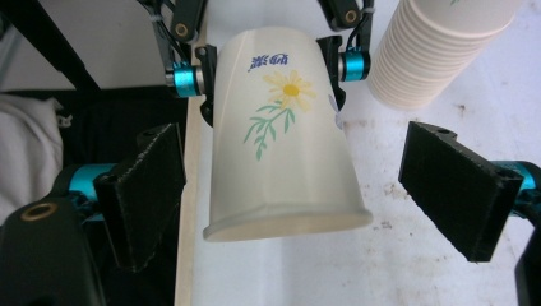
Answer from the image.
What's the distance to the spot at pixel (454, 46) from the camera position?

19.1 cm

The spot at pixel (254, 153) is how far from the camera?

7.6 cm

Depth-wise, which is further back, the spot at pixel (266, 211) or the spot at pixel (415, 135)?

the spot at pixel (415, 135)

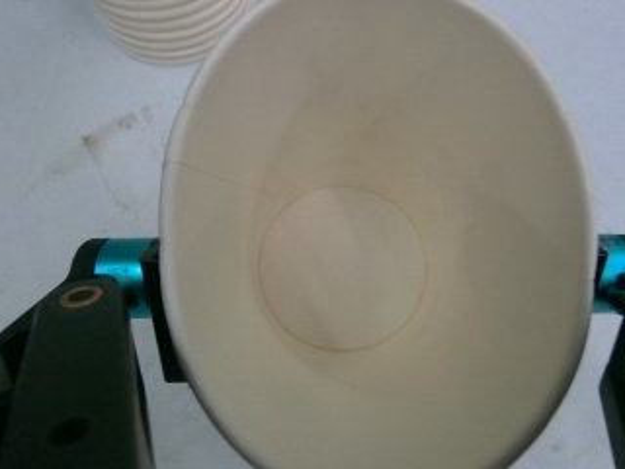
What's the distance to the spot at pixel (77, 65) from the camera position?

19.1 cm

The spot at pixel (28, 30) is how far from the camera?

19.7 cm

Depth-wise, which is further back, the spot at pixel (583, 45) or the spot at pixel (45, 231)?

the spot at pixel (583, 45)

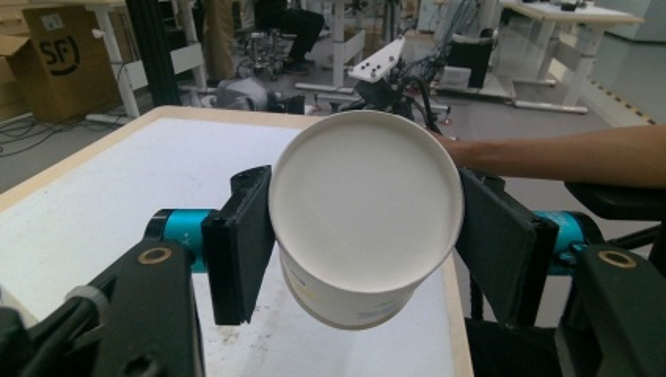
What's the distance to the spot at pixel (281, 40) from the camera position?

339.9 cm

The spot at pixel (415, 303) is how far from the camera?

30.2 cm

Depth-wise, which is further back, the spot at pixel (591, 96) or the spot at pixel (120, 228)?

the spot at pixel (591, 96)

